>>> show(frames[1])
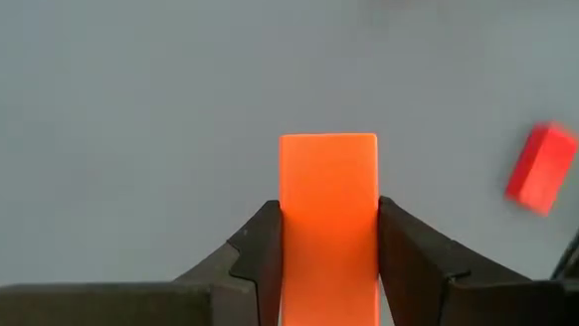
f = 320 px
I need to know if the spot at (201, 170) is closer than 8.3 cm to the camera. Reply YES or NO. NO.
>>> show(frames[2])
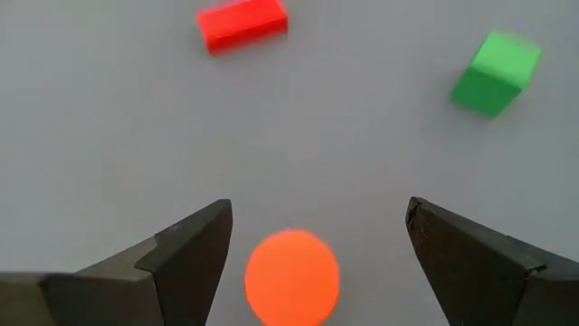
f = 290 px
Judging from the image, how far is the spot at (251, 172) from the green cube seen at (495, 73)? 14.3 cm
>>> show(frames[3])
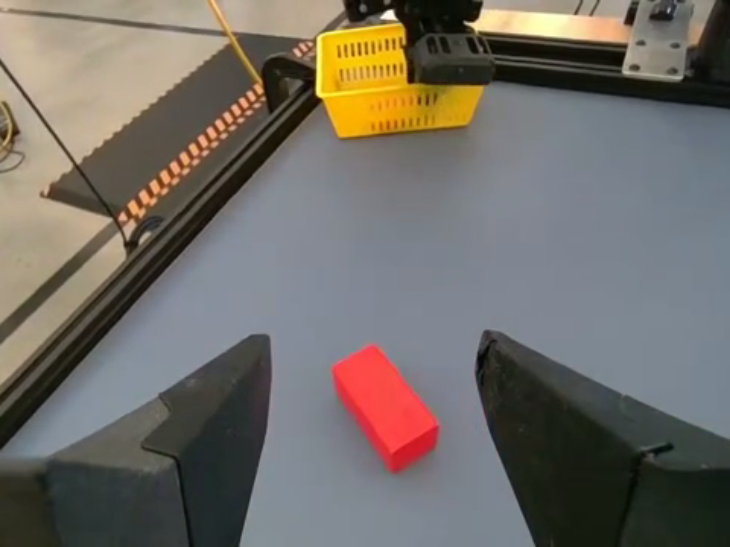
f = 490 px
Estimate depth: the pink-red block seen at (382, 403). 26.0 cm or so.
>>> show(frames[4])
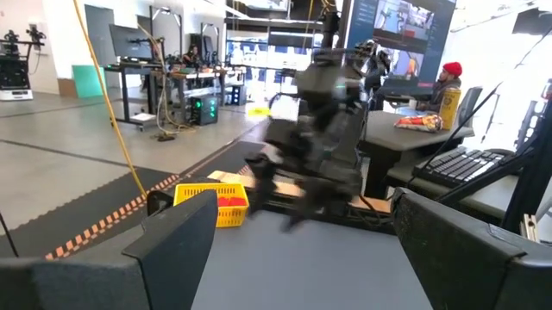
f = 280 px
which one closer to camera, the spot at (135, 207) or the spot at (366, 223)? Closer: the spot at (366, 223)
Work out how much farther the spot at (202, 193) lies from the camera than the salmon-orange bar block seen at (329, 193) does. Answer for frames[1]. Approximately 9.6 cm.
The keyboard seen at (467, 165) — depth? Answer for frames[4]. The keyboard seen at (467, 165) sits about 83.3 cm away.
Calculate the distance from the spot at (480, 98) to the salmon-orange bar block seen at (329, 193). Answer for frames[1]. approx 19.2 cm
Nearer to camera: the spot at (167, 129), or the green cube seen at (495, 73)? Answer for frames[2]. The green cube seen at (495, 73) is the nearer one.
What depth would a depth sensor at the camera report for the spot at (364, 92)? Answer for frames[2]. I'd say 18.8 cm.
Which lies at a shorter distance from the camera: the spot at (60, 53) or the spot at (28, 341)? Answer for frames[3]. The spot at (28, 341) is nearer the lens.
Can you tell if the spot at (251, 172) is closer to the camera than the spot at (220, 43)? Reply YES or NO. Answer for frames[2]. YES.
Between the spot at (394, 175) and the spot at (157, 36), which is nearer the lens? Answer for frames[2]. The spot at (394, 175) sits closer.
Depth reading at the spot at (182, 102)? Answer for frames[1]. Roughly 18.6 cm.
